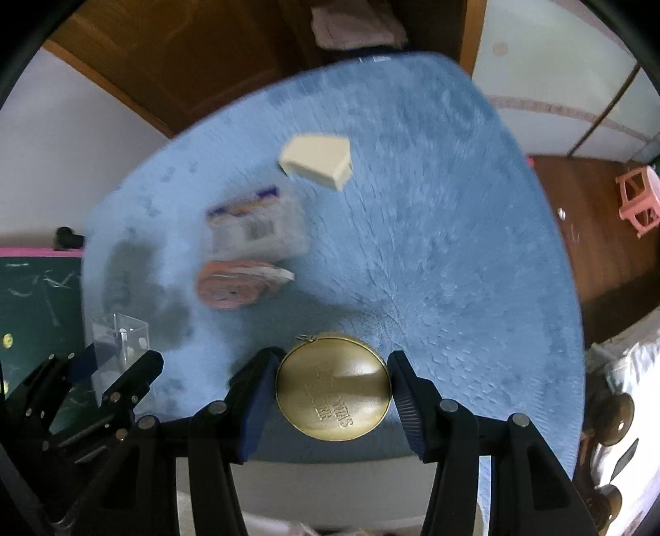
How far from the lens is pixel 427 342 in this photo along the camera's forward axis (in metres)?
0.182

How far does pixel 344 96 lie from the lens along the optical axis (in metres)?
0.216

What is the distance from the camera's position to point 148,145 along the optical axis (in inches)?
33.39

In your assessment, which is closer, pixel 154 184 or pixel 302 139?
pixel 302 139

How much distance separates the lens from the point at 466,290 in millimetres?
179

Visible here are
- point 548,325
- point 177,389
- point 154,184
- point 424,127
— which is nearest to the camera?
point 548,325

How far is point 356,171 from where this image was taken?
20.6cm

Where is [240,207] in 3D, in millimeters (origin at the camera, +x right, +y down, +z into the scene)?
(-76, -69, 190)

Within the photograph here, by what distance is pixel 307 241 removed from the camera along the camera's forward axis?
0.209 m

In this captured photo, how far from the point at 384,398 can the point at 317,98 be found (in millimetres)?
290

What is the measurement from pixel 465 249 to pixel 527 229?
0.067m

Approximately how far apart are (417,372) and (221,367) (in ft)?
0.567

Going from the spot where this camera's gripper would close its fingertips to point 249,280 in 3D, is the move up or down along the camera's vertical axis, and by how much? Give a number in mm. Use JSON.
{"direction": "up", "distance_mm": 45}

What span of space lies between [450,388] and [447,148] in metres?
0.207

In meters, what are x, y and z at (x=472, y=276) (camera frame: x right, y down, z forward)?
(0.108, -0.012, 0.178)

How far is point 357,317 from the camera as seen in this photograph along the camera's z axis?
7.67 inches

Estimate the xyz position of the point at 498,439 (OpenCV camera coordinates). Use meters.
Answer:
(0.055, 0.049, 0.062)

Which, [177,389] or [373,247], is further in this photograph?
[177,389]

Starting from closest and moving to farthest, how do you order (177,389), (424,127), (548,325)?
(548,325) < (424,127) < (177,389)

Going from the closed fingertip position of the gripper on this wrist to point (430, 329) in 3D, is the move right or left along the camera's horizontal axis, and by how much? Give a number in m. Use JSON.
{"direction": "right", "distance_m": 0.071}

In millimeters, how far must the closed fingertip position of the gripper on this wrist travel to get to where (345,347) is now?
25

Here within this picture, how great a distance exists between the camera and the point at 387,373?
10.7 cm

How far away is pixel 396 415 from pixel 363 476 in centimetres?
6.8

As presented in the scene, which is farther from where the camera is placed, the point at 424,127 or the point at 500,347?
the point at 424,127

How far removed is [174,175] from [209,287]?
0.633ft

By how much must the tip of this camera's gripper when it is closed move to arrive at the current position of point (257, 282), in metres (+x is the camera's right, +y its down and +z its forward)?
(-0.060, -0.044, 0.062)

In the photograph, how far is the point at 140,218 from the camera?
0.265 metres
